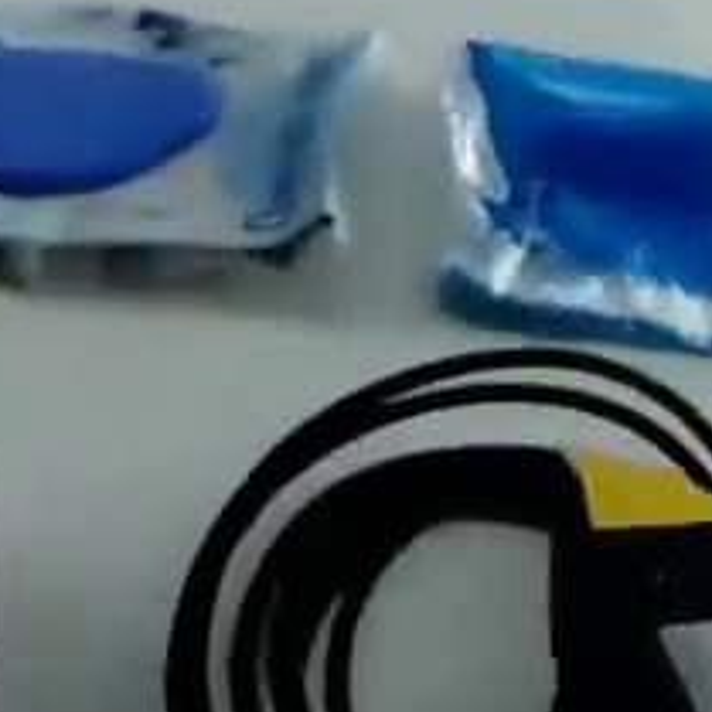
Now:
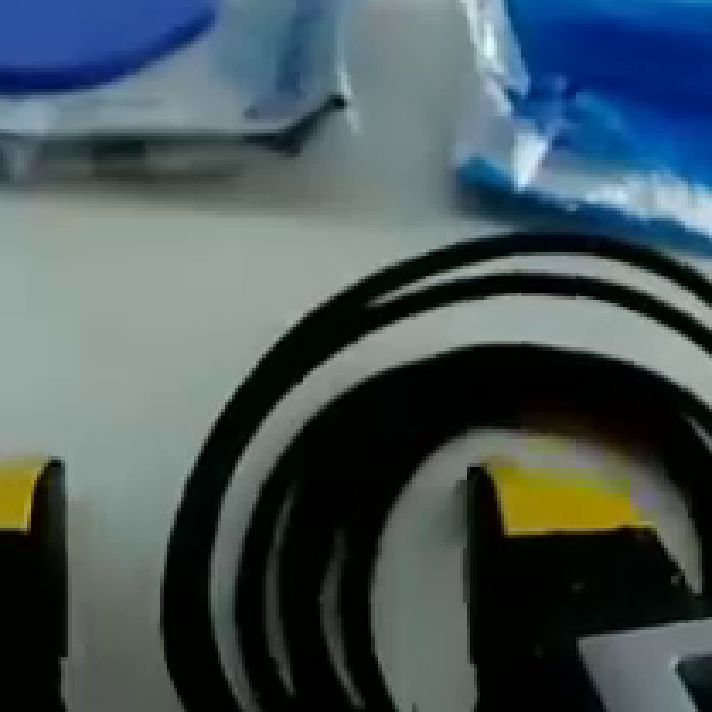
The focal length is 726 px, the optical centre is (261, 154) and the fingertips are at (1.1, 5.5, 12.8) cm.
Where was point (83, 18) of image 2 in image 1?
[89, 120]
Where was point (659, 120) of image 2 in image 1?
[634, 222]
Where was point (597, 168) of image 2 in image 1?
[573, 273]
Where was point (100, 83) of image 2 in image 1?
[107, 188]
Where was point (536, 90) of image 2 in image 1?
[515, 198]
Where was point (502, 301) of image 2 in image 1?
[478, 406]
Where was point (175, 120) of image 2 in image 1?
[178, 231]
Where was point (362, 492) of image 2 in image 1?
[344, 578]
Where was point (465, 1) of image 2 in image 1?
[446, 114]
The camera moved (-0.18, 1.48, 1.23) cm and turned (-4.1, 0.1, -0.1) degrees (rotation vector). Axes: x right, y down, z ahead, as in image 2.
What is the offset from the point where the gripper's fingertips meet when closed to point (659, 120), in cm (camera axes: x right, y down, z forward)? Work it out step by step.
Match in image 1: (634, 222)
Lens distortion: too large to triangulate
Depth ≈ 17.2 cm
Right of the camera ≈ 10.5 cm
Down from the camera ≈ -0.9 cm
From the fingertips = (right, down, depth) − fingertips = (10.5, -0.9, 17.2) − (1.1, 5.5, 12.8) = (9.4, -6.4, 4.4) cm
Would closing now pinch that exact spot? no
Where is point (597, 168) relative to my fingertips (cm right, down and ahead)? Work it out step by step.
Match in image 1: (573, 273)
Lens distortion: too large to triangulate
Depth ≈ 16.3 cm
Right of the camera ≈ 8.2 cm
Down from the camera ≈ 0.4 cm
From the fingertips = (right, down, depth) − fingertips = (8.2, 0.4, 16.3) − (1.1, 5.5, 12.8) = (7.1, -5.1, 3.5) cm
Would closing now pinch that exact spot? no
